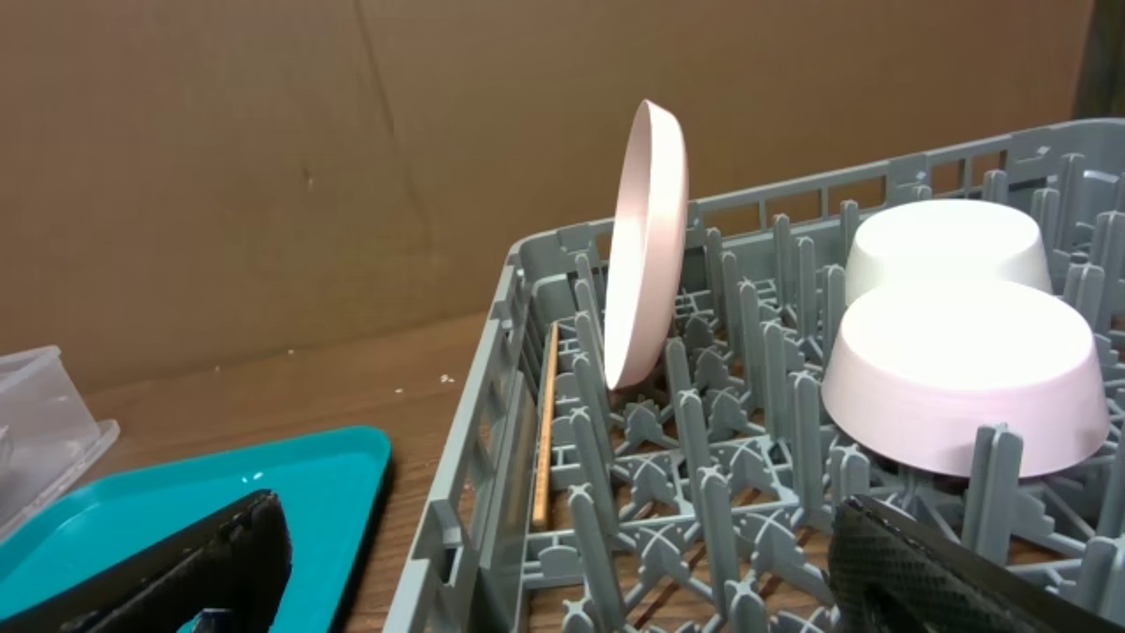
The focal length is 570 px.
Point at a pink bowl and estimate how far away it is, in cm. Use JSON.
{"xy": [645, 252], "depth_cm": 28.8}
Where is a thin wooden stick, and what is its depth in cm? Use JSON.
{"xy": [540, 517], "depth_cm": 31.5}
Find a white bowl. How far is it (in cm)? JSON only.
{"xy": [962, 357], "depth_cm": 24.0}
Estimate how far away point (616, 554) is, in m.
0.300
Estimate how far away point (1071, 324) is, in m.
0.243
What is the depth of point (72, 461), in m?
0.529
